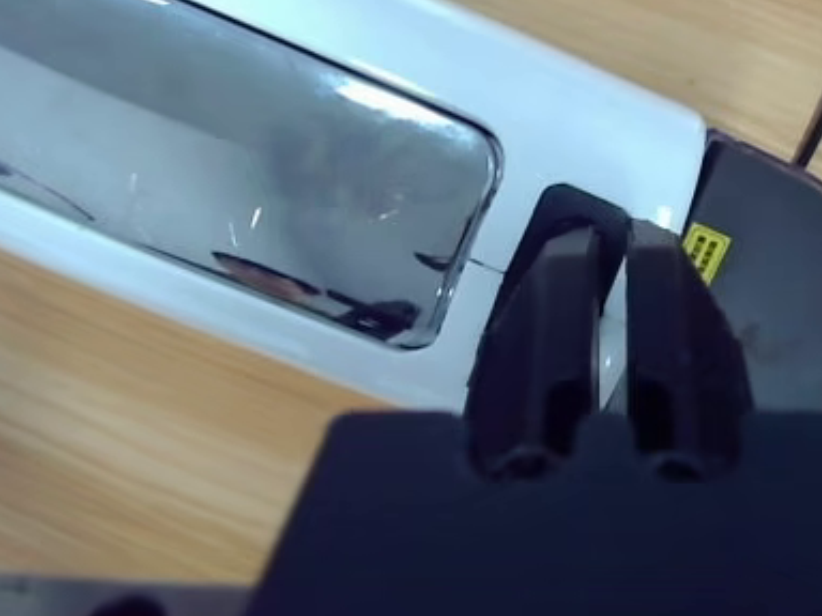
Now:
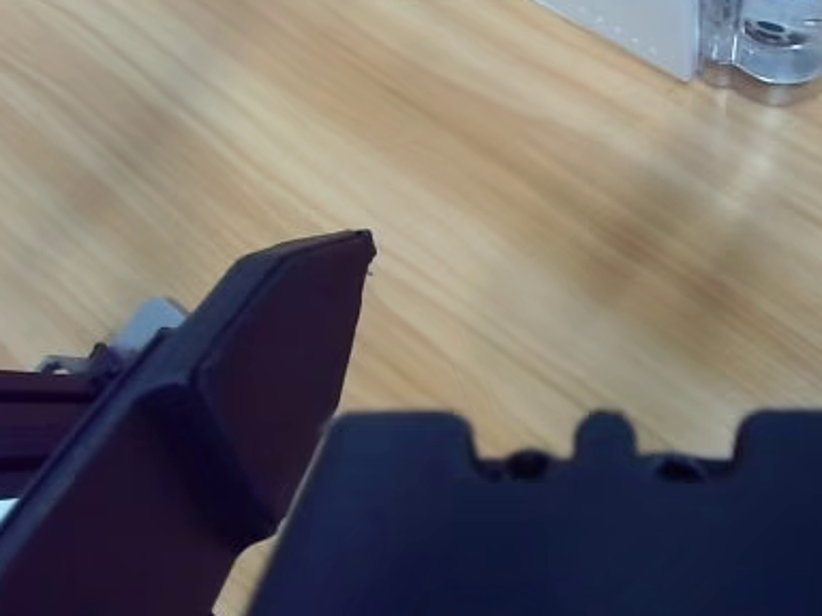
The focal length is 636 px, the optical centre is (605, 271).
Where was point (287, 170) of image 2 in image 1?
[165, 475]
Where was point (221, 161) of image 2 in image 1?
[85, 476]
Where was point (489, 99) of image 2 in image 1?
hidden
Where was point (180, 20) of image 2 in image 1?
out of view
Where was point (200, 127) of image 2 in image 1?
[41, 443]
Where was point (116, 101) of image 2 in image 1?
out of view
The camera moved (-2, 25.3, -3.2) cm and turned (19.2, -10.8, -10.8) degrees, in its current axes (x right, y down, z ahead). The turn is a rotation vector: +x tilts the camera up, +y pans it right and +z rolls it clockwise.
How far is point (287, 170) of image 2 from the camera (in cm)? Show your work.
In image 1: (165, 475)
Lens distortion: small
Corrected for the turn = (165, 475) rotated by (-19.2, 10.8, 10.8) degrees = (224, 619)
Disparity in y = 619 - 170 = 449 px
Pixels from centre = 619 - 271 = 348 px
Depth = (focal length × move down - pixels from centre × move ahead) / disparity = (636 × 25.3 - 348 × (-3.2)) / 449 = (16090.8 - (-1113.6)) / 449 = 17204.4 / 449 = 38.3 cm
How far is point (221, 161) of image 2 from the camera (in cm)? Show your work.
In image 1: (85, 476)
Lens distortion: small
Corrected for the turn = (85, 476) rotated by (-19.2, 10.8, 10.8) degrees = (157, 599)
Disparity in y = 599 - 161 = 438 px
Pixels from centre = 599 - 271 = 328 px
Depth = (focal length × move down - pixels from centre × move ahead) / disparity = (636 × 25.3 - 328 × (-3.2)) / 438 = (16090.8 - (-1049.6)) / 438 = 17140.4 / 438 = 39.1 cm
